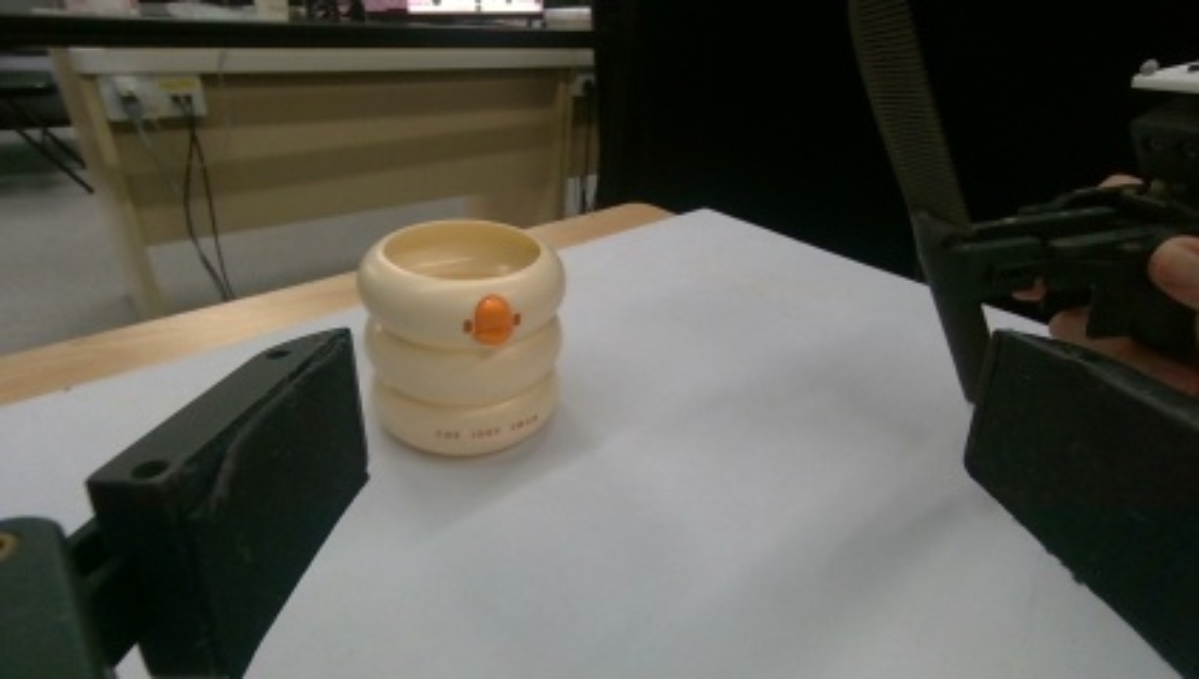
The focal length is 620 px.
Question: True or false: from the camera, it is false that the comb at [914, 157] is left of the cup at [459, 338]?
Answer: true

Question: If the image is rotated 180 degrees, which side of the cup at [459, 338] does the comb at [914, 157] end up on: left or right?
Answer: left

